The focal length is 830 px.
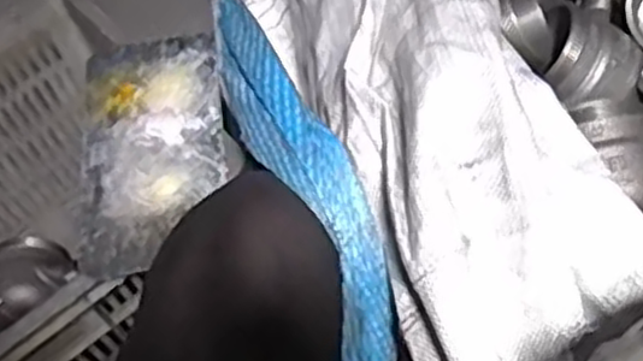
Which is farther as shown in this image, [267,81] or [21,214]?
[21,214]

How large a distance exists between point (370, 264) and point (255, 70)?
148mm

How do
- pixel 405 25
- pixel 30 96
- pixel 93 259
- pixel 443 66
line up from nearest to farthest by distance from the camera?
pixel 443 66 → pixel 405 25 → pixel 93 259 → pixel 30 96

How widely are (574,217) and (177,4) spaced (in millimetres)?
917

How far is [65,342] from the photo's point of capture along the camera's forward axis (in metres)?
0.700

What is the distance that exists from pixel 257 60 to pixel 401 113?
0.406 ft

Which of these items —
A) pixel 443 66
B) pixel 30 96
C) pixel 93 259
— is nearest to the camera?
pixel 443 66

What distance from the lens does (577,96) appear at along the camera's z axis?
0.564 metres

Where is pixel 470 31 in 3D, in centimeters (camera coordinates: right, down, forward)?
(8.1, -8.1, 44.8)

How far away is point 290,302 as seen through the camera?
44.2 cm

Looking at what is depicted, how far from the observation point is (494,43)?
1.443ft

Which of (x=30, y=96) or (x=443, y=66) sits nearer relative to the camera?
(x=443, y=66)

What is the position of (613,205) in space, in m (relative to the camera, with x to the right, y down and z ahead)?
(0.150, 0.013, 0.416)

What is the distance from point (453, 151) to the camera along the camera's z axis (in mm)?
427

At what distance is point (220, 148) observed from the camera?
702 millimetres

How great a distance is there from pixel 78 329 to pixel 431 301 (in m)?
0.395

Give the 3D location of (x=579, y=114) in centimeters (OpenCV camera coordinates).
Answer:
(17.8, -4.6, 56.1)

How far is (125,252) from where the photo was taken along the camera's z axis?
66.8 cm

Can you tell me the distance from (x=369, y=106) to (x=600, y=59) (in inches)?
7.48

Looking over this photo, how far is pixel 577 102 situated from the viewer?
0.566 meters

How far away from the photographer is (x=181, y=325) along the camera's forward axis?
0.441 meters

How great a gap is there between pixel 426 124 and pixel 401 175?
3.1 centimetres

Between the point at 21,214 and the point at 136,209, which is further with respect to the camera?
the point at 21,214
